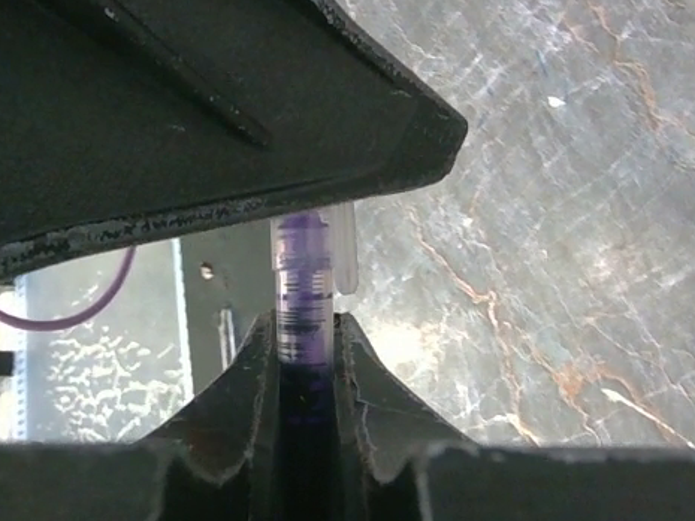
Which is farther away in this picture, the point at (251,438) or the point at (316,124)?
point at (316,124)
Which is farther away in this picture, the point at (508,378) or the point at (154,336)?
point at (154,336)
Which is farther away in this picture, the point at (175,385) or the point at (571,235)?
point at (175,385)
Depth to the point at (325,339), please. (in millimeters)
110
